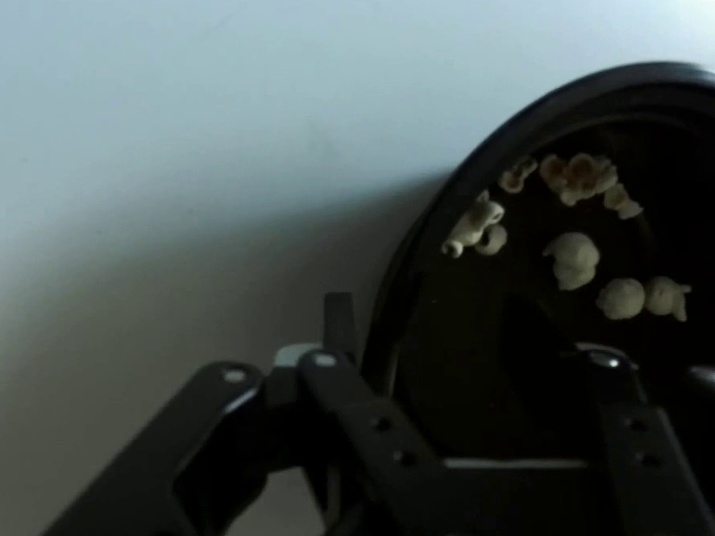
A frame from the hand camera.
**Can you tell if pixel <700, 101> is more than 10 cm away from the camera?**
Yes

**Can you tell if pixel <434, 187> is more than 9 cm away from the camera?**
Yes

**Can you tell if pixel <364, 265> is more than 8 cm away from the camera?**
Yes

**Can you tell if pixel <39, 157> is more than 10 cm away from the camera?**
Yes

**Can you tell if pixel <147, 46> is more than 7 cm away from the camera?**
Yes

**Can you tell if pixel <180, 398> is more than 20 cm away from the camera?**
No

